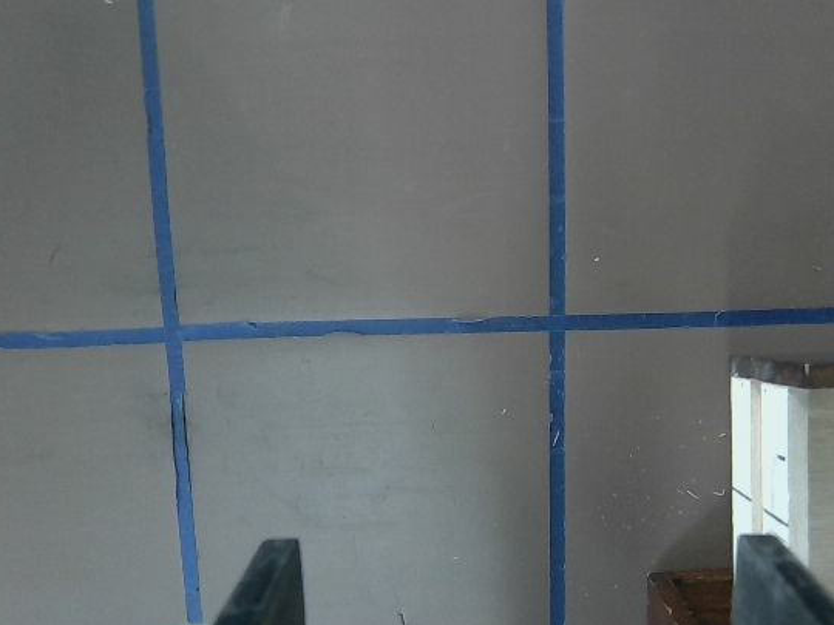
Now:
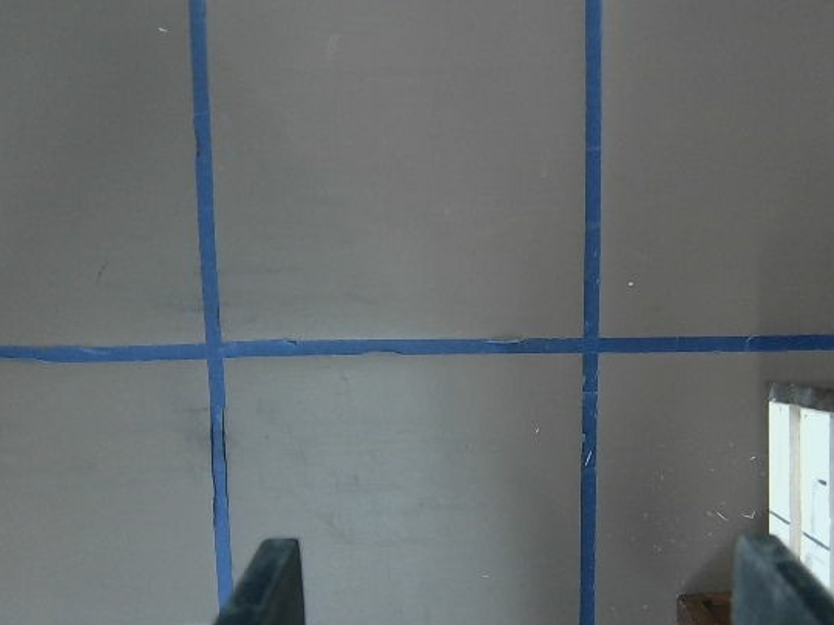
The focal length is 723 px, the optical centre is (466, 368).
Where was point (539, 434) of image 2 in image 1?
[506, 414]
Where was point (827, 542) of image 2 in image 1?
[785, 518]
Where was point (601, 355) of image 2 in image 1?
[568, 333]
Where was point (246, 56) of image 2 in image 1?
[196, 29]
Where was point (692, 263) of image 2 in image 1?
[659, 237]
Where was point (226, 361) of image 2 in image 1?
[185, 345]
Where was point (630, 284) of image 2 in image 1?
[596, 260]
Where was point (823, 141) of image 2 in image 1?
[791, 110]
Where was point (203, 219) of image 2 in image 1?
[156, 199]
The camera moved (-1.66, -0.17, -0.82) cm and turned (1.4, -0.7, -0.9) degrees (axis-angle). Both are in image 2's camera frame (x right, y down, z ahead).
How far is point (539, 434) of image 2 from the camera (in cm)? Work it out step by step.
Same point in image 1: (506, 414)
Lens distortion: small
Corrected for the turn = (506, 414) rotated by (-1.4, 0.7, 0.9) degrees = (514, 433)
Shift in x = 514 - 539 = -25 px
Pixels from centre = 514 - 466 = 48 px
Depth = (focal length * move right - pixels from centre * move ahead) / shift = (723 * (-1.66) - 48 * (-0.82)) / (-25) = (-1200.18 - (-39.36)) / (-25) = -1160.82 / (-25) = 46.4 cm
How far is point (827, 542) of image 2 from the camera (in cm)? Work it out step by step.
Same point in image 1: (785, 518)
Lens distortion: small
Corrected for the turn = (785, 518) rotated by (-1.4, 0.7, 0.9) degrees = (795, 543)
Shift in x = 795 - 827 = -32 px
Pixels from centre = 795 - 466 = 329 px
Depth = (focal length * move right - pixels from centre * move ahead) / shift = (723 * (-1.66) - 329 * (-0.82)) / (-32) = (-1200.18 - (-269.78)) / (-32) = -930.4 / (-32) = 29.1 cm
